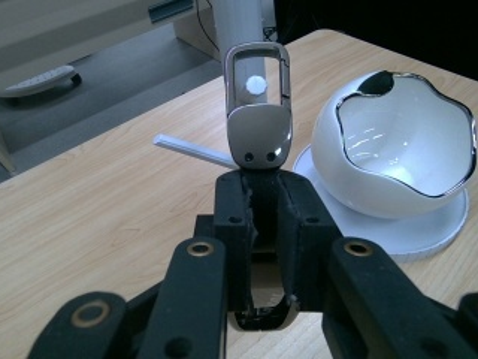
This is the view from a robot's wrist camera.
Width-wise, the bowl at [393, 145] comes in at 13 cm.
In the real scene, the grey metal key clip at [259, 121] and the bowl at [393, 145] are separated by 27 cm, point to point.
